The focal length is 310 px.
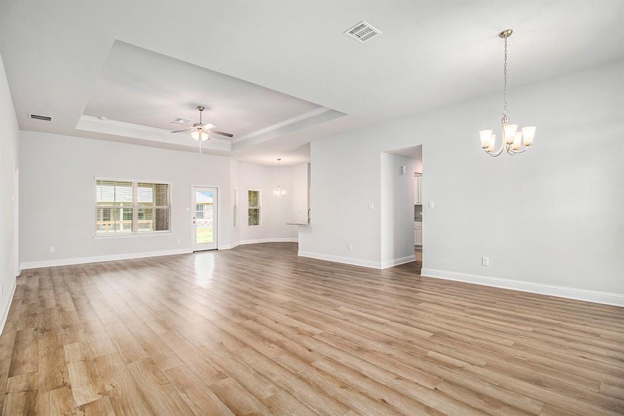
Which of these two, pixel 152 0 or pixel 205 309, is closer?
pixel 152 0

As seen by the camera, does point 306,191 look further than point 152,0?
Yes

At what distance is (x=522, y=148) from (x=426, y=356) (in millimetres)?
3514

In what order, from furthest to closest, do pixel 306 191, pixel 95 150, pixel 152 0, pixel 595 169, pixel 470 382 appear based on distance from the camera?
pixel 306 191 → pixel 95 150 → pixel 595 169 → pixel 152 0 → pixel 470 382

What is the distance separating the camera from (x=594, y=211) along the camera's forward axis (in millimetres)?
4000

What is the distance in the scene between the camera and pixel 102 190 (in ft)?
24.8

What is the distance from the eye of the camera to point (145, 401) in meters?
1.94

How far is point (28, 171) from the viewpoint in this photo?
6613mm

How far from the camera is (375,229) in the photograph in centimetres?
647

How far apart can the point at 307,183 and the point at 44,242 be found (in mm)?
7790

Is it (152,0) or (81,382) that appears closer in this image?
(81,382)

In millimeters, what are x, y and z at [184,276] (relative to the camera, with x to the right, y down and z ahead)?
(-2367, 1277, 5691)

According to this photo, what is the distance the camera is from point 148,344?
277 centimetres

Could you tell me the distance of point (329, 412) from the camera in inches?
71.9

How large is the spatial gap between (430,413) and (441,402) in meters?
0.15

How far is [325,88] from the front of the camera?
14.9ft

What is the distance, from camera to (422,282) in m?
5.18

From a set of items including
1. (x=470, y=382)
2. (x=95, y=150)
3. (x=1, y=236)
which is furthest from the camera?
(x=95, y=150)

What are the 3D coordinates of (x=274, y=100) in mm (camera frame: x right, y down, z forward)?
(-704, -2009, 5738)

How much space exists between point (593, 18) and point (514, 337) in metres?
3.20

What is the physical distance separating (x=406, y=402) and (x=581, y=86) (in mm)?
4703

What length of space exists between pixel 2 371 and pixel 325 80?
4.40 metres

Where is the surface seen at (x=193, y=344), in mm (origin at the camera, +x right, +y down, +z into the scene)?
(-1071, 1236, 2760)
